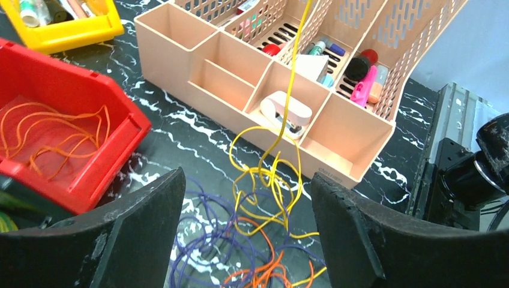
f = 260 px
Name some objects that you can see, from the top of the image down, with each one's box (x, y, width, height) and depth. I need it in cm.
1. beige plastic organizer: [134, 0, 333, 188], 36.4 cm
2. yellow plastic tray: [0, 0, 124, 54], 32.7 cm
3. yellow string: [229, 0, 83, 236], 32.5 cm
4. red plastic bin: [0, 38, 151, 176], 27.6 cm
5. red round cap: [262, 44, 19, 12], 41.9 cm
6. red round cap: [361, 49, 17, 16], 47.8 cm
7. white small box: [296, 54, 33, 28], 38.5 cm
8. black round container: [345, 55, 26, 26], 45.3 cm
9. pink plastic object: [350, 65, 28, 42], 42.1 cm
10. white tape dispenser: [260, 91, 52, 49], 30.5 cm
11. purple string: [169, 176, 145, 112], 26.6 cm

